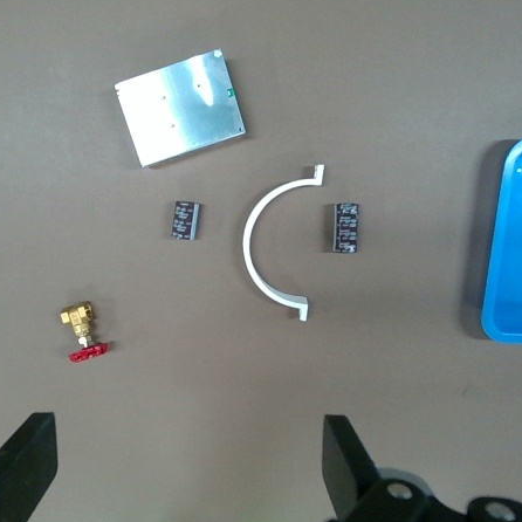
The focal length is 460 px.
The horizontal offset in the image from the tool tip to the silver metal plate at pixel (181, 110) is 3 centimetres left.
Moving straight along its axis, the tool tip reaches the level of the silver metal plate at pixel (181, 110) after 39 centimetres.
